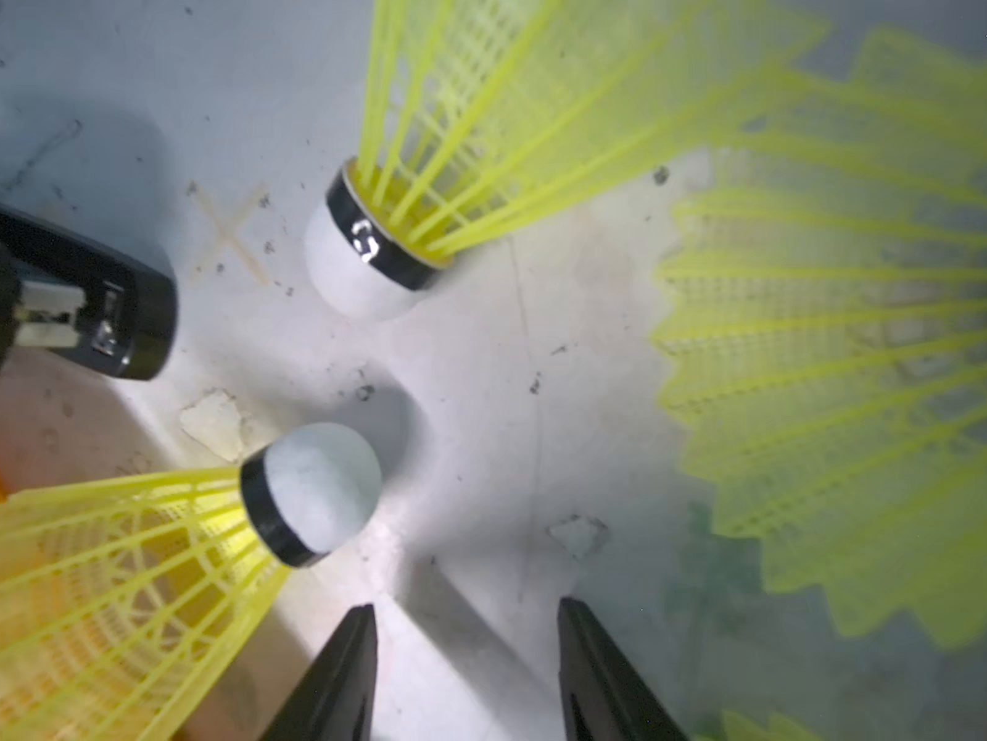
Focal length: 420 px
**What planar move lines the claw up with the white-tipped neon yellow plastic shuttlecock near (851,333), no forward motion?**
Slide 77 millimeters right and 60 millimeters up.

**What distance is the white-tipped neon yellow plastic shuttlecock near (851,333) from the camera at?**
It's about 80 millimeters away.

